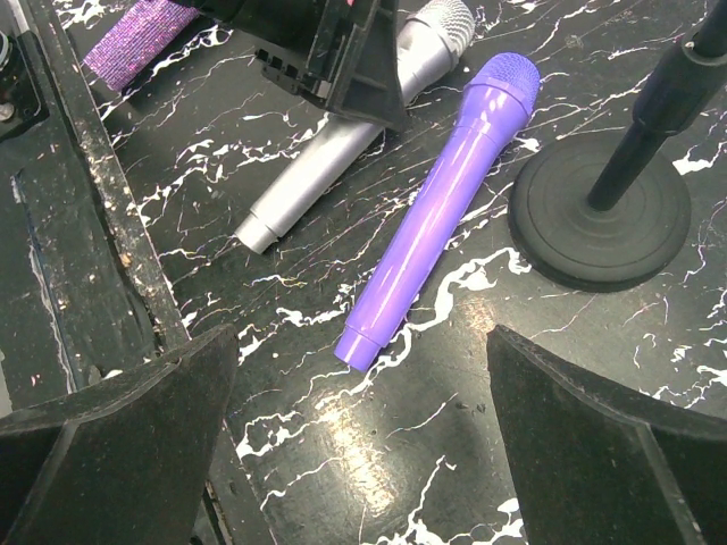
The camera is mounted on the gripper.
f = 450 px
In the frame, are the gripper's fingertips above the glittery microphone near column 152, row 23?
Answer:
No
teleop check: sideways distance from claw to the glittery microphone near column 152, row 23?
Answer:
Left 18.7 centimetres
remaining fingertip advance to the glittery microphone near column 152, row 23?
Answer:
34.3 centimetres
